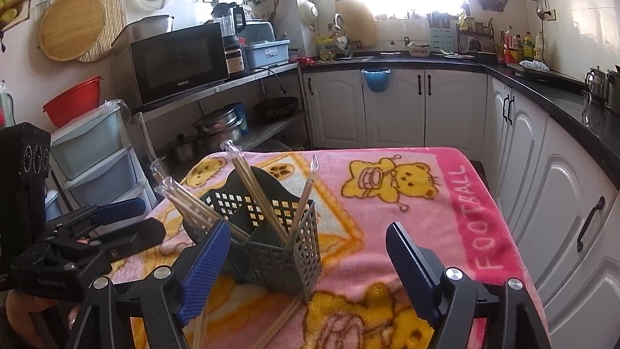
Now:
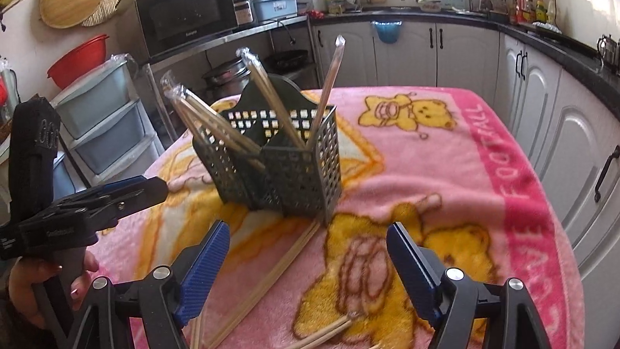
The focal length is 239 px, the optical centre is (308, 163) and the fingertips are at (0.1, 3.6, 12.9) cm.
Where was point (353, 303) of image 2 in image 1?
out of view
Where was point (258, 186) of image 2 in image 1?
[243, 265]
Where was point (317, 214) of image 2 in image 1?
[297, 293]
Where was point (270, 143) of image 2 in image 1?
[253, 235]
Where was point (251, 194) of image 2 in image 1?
[238, 271]
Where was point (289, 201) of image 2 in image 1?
[272, 280]
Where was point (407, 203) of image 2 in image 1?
[381, 283]
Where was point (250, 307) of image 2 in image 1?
out of view
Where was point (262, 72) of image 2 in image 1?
[245, 165]
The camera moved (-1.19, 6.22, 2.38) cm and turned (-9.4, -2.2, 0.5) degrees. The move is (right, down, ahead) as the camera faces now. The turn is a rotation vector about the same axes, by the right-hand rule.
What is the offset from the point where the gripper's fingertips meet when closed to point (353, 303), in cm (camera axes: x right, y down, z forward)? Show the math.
Match in image 1: out of view, so can't triangulate
Depth by eye ≈ 19.5 cm
Right of the camera ≈ 4.3 cm
Down from the camera ≈ 13.3 cm
From the fingertips = (right, down, depth) − fingertips = (4.3, 13.3, 19.5) − (0.1, 3.6, 12.9) = (4.2, 9.7, 6.6) cm
Would the fingertips close on that exact spot? no
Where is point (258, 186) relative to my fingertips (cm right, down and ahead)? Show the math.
Match in image 1: (243, 265)
Lens distortion: too large to triangulate
Depth by eye ≈ 29.8 cm
Right of the camera ≈ -6.4 cm
Down from the camera ≈ 3.0 cm
From the fingertips = (right, down, depth) − fingertips = (-6.4, 3.0, 29.8) − (0.1, 3.6, 12.9) = (-6.5, -0.6, 16.9) cm
Would the fingertips close on that exact spot? no
